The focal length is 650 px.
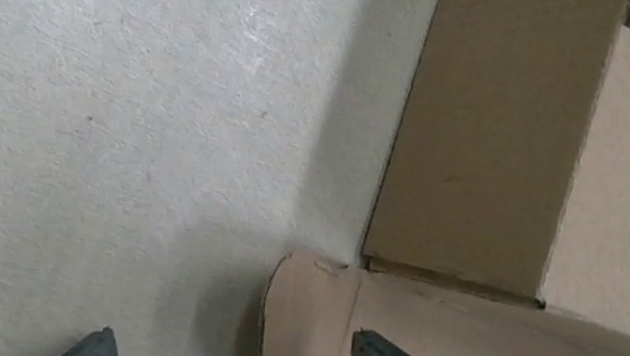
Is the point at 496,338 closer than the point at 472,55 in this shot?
No

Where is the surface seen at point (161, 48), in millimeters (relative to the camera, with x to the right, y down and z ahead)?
(-37, -31, 155)

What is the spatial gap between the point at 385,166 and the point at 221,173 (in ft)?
0.17

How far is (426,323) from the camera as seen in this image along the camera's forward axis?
0.20 m

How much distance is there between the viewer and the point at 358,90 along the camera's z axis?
0.610ft

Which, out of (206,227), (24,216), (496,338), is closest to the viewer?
(24,216)

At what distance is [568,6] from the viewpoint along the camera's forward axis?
0.515 ft

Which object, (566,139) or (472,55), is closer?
(566,139)

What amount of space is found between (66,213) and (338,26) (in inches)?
3.50

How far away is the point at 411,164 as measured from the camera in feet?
0.60

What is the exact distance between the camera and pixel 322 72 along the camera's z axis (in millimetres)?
180

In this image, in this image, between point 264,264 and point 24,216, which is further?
point 264,264

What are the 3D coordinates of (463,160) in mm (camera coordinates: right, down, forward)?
(36, -4, 167)

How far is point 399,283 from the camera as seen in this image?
0.19 m

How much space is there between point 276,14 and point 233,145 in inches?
1.43

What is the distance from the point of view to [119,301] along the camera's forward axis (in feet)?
0.50

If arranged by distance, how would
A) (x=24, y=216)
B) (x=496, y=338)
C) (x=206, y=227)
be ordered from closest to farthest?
(x=24, y=216)
(x=206, y=227)
(x=496, y=338)

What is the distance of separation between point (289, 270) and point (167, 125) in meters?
0.05

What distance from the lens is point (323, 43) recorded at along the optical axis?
0.18 meters

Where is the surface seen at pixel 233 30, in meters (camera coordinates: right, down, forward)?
(-0.021, -0.037, 0.165)

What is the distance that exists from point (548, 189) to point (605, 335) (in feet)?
0.15

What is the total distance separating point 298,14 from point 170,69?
0.04 meters

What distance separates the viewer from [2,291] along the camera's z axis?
0.454ft
